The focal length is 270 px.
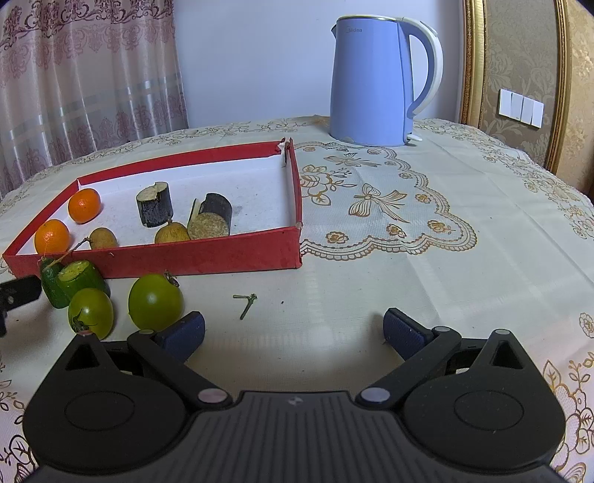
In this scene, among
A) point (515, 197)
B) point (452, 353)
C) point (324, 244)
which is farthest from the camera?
point (515, 197)

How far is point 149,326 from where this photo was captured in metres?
0.143

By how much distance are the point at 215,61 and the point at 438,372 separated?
1346 millimetres

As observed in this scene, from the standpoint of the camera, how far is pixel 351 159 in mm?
369

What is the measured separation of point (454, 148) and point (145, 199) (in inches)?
20.03

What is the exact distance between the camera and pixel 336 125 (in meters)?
0.455

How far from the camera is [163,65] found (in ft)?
3.378

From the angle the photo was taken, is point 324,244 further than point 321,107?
No

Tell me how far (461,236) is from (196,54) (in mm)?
1336

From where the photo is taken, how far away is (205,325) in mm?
160

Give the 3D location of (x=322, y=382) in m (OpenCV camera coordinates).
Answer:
(0.014, 0.068, 0.128)

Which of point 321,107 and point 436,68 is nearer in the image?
point 436,68

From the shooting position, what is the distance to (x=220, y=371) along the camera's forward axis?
0.134m

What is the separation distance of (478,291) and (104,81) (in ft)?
4.199

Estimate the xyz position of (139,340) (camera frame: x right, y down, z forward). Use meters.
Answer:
(-0.051, 0.031, 0.077)

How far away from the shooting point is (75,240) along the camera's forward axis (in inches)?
9.38

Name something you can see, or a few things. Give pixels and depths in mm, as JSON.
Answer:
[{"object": "blue electric kettle", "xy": [375, 82], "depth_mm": 374}, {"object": "embroidered cloth", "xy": [408, 242], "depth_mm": 217}]

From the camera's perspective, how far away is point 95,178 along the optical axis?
1.041 ft
